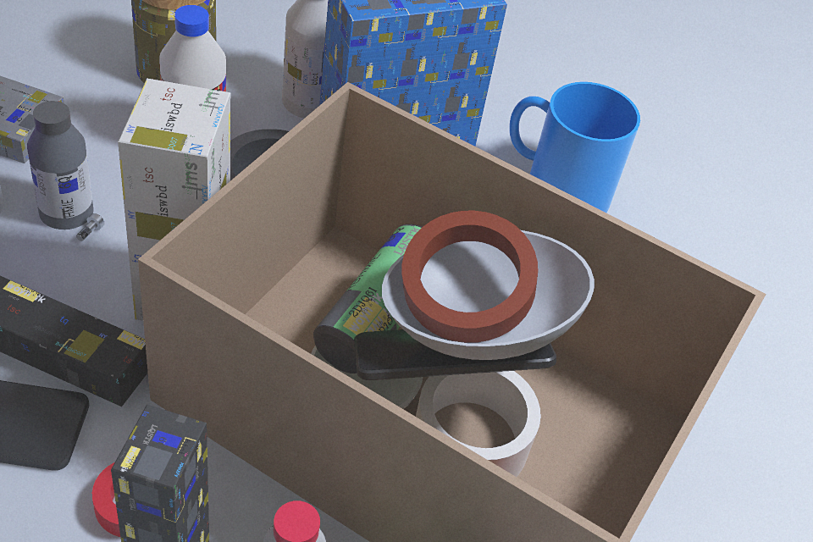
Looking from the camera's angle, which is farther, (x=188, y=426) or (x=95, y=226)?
(x=95, y=226)

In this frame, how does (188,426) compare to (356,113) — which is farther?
(356,113)

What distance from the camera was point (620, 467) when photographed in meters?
0.898

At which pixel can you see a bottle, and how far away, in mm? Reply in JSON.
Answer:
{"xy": [59, 168], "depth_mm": 945}

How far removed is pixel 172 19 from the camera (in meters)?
1.070

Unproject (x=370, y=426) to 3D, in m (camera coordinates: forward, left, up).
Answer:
(0.729, 0.024, -0.104)

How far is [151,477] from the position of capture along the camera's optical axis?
2.058ft

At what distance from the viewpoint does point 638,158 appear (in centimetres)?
116.8

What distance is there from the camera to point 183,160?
2.616 ft

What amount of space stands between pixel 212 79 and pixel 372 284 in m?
0.271

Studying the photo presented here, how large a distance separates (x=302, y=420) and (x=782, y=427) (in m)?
0.438

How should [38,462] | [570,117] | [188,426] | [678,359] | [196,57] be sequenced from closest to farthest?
[188,426] → [38,462] → [678,359] → [196,57] → [570,117]

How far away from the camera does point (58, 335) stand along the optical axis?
0.875m

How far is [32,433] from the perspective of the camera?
2.775 feet

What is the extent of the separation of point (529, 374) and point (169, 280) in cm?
34.3

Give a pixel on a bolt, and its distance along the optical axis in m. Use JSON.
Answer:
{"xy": [91, 225], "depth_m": 0.994}

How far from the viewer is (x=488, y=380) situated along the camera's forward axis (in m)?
0.897

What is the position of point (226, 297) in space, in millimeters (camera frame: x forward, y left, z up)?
(906, 149, -22)

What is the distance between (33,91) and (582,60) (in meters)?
0.610
